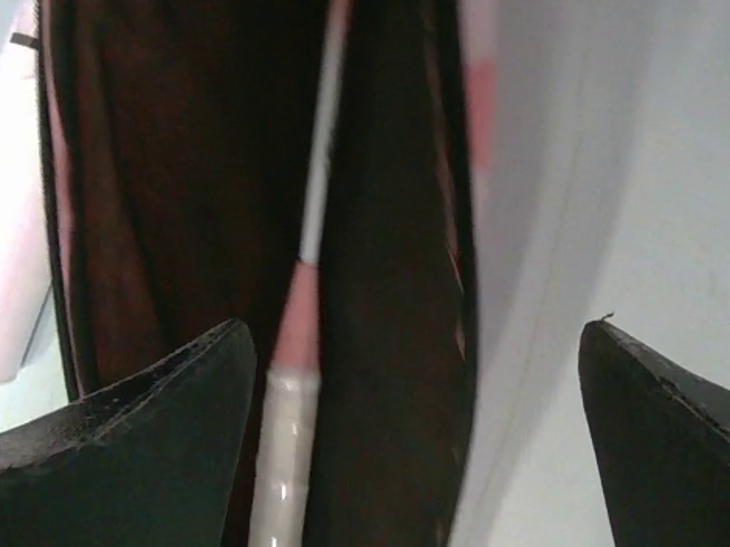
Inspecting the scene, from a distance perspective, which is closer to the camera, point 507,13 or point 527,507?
point 527,507

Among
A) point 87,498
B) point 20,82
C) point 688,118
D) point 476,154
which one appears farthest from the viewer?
point 20,82

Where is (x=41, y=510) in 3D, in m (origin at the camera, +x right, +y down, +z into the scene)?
(-0.033, 0.024, 0.070)

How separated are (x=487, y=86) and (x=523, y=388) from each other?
0.145m

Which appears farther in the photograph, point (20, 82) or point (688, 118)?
point (20, 82)

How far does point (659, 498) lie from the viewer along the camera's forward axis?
3.83 inches

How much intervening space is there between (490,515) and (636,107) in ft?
0.629

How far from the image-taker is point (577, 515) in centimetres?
27.6

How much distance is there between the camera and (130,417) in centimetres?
9.5

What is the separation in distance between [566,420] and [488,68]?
0.169 metres

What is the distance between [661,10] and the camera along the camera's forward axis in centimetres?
28.9

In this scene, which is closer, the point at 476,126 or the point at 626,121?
the point at 626,121

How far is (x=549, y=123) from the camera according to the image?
0.996 feet

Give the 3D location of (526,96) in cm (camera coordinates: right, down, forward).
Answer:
(7.7, -8.4, 31.0)

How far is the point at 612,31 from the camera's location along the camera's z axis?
0.297m

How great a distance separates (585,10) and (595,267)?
4.84 inches

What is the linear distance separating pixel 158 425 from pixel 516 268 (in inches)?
8.91

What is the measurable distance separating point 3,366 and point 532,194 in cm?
30.3

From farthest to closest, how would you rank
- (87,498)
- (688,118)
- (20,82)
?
(20,82), (688,118), (87,498)

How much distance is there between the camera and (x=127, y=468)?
0.294ft

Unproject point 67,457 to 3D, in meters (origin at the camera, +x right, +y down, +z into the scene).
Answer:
(-0.034, 0.021, 0.080)

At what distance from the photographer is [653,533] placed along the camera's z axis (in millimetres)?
101

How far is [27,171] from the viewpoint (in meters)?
0.373
